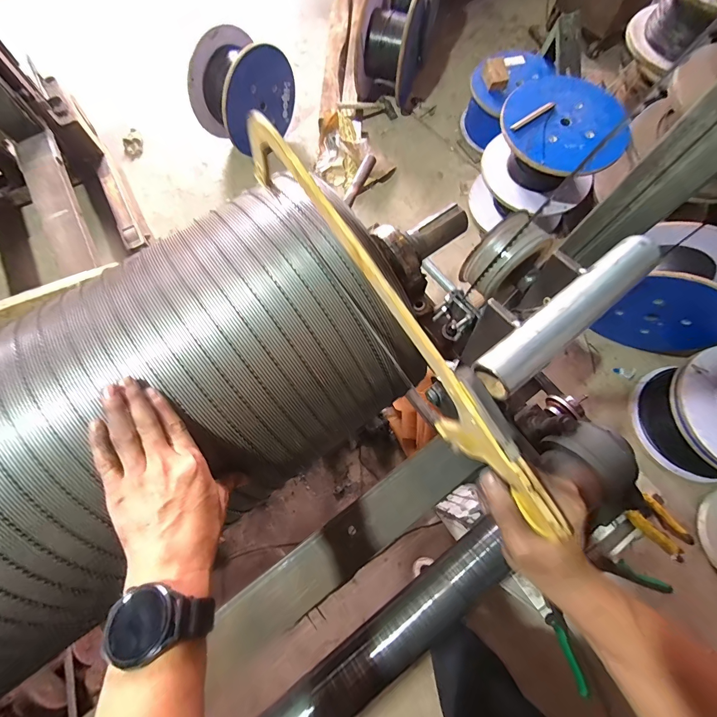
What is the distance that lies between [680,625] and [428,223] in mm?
1367

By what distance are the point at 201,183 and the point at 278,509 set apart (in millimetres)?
1424

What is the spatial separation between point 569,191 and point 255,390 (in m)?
1.311

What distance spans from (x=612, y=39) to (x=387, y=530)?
2.475 m

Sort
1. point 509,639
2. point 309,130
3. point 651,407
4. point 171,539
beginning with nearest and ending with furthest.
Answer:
point 171,539, point 509,639, point 651,407, point 309,130

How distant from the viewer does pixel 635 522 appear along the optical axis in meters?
0.580

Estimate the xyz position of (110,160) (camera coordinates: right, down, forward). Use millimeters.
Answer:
(-1149, -919, 1615)

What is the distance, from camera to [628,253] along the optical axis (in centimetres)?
26.7

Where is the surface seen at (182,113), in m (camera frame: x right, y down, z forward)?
(-0.843, -1.178, 1.671)

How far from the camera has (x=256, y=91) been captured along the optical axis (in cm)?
144.4

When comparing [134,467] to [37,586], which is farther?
[37,586]

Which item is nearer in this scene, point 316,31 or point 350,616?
point 350,616

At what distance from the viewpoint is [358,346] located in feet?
2.302

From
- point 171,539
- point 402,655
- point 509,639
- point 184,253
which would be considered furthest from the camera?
point 509,639

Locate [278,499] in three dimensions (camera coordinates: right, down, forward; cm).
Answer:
(-27.3, 48.5, 119.5)

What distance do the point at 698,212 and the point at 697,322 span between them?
0.454m

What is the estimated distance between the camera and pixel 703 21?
1050 mm

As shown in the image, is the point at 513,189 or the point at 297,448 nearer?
the point at 297,448

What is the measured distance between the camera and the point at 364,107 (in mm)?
1702

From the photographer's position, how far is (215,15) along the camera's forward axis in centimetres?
198.6

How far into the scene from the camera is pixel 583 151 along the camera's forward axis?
46.20 inches

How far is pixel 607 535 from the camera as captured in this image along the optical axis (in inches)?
23.24

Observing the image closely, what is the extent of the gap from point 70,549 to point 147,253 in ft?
1.831
